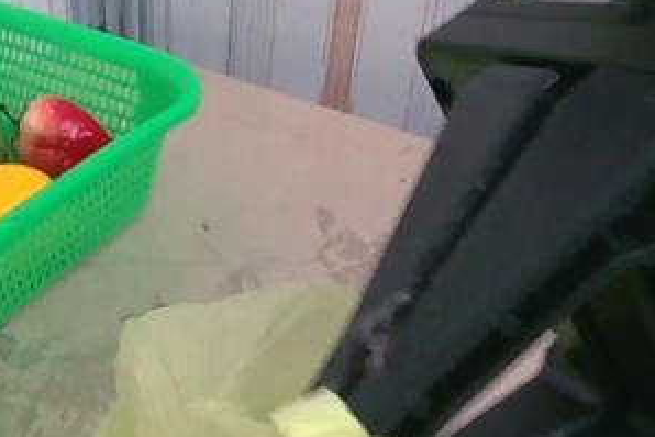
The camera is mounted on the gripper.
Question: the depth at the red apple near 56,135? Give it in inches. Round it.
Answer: approx. 23in

